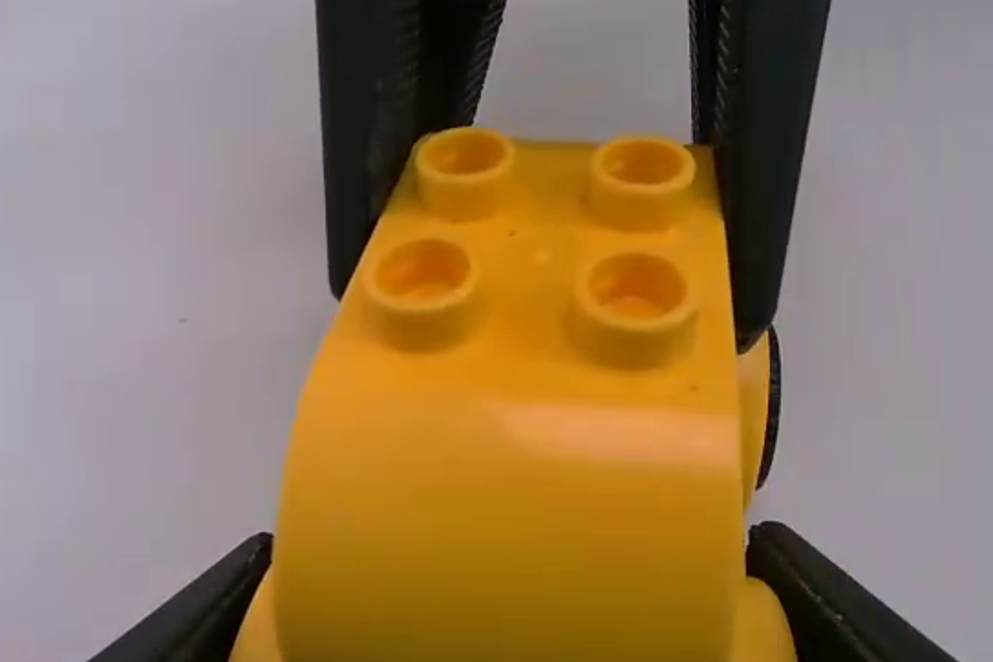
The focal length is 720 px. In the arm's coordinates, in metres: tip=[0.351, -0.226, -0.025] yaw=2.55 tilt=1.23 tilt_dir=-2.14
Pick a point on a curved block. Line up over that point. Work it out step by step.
Curved block: pixel (512, 553)
Spot straight below the gripper: (520, 569)
Error right in the image ≈ 0.003 m
Error up in the image ≈ -0.017 m, after correcting for the viewing angle (in raw pixels, the point is above the landing spot)
Image right, in the arm's axes = (cos(yaw), sin(yaw)) = (cos(2.55), sin(2.55)) = (-0.830, 0.558)
Image up, in the arm's axes = (-sin(yaw), cos(yaw)) = (-0.558, -0.830)
Move = error right × image right + error up × image up = 0.003 × (-0.830, 0.558) + (-0.017) × (-0.558, -0.830) = (0.007, 0.016) m
Goal = tip + move = (0.351, -0.226) + (0.007, 0.016) = (0.358, -0.210) m
Length of the move = √(0.007² + 0.016²) = 0.017 m
Lined up before the move (within 0.02 m)? 0.017 < 0.02, so yes
